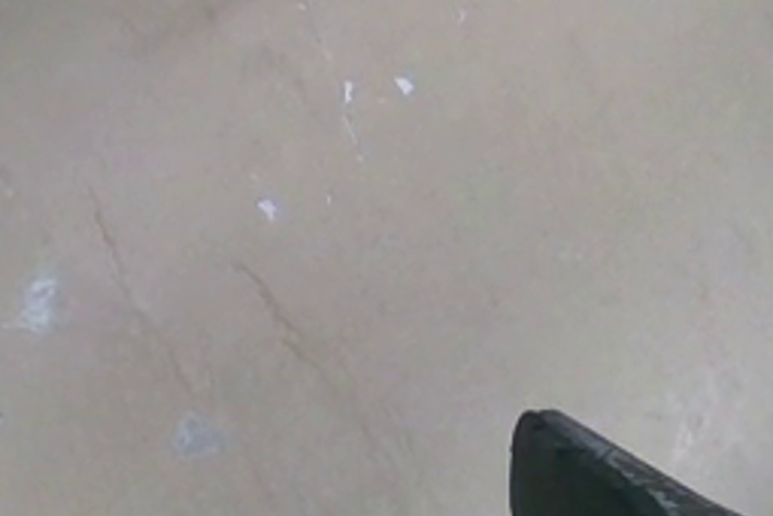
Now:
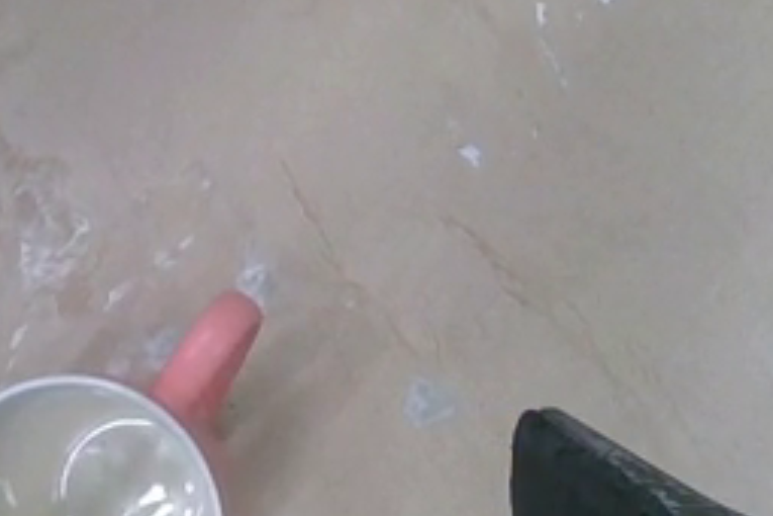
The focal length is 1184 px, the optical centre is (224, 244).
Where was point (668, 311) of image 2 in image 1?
[426, 381]
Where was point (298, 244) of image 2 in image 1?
[92, 266]
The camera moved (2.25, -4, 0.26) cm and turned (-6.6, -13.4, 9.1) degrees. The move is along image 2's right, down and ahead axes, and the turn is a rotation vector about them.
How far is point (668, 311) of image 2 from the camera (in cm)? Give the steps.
In image 1: (426, 381)
Lens distortion: small
Without the rotation = (426, 381) rotated by (6.6, 13.4, -9.1) degrees = (736, 190)
Disparity in y = 190 − 311 = -121 px
Pixels from centre = 190 − 244 = -54 px
Depth = (focal length × move down − pixels from centre × move ahead) ÷ disparity = (1184 × (-4) − (-54) × 0.26) ÷ (-121) = (-4736 − (-14.04)) ÷ (-121) = -4721.96 ÷ (-121) = 39.0 cm
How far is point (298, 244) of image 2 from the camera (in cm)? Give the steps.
In image 1: (92, 266)
Lens distortion: small
Without the rotation = (92, 266) rotated by (6.6, 13.4, -9.1) degrees = (364, 128)
Disparity in y = 128 − 244 = -116 px
Pixels from centre = 128 − 244 = -116 px
Depth = (focal length × move down − pixels from centre × move ahead) ÷ disparity = (1184 × (-4) − (-116) × 0.26) ÷ (-116) = (-4736 − (-30.16)) ÷ (-116) = -4705.84 ÷ (-116) = 40.6 cm
